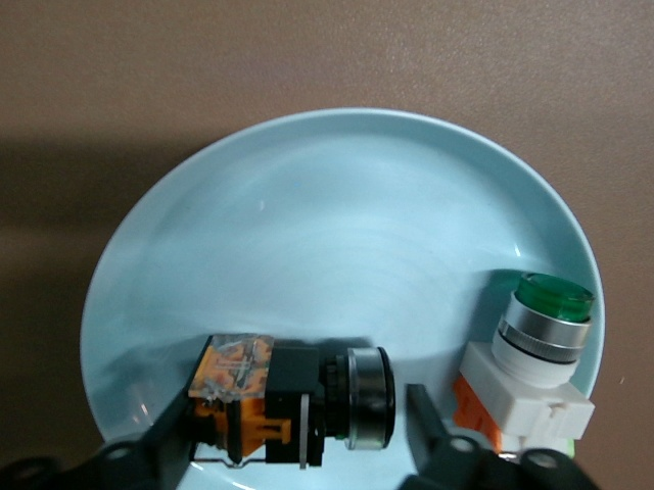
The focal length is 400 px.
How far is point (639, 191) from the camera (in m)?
0.146
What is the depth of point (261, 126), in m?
0.115
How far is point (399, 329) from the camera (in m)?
0.156
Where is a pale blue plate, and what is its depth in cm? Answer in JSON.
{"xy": [375, 227], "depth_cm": 14.1}
